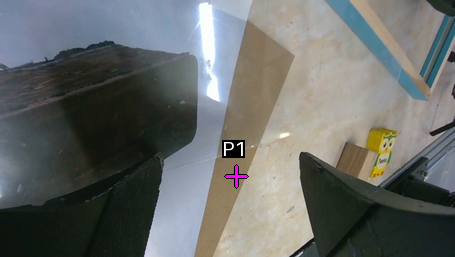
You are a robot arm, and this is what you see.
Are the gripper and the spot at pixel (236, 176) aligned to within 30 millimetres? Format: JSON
{"result": false}
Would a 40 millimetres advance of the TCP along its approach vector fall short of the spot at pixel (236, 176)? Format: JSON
{"result": false}
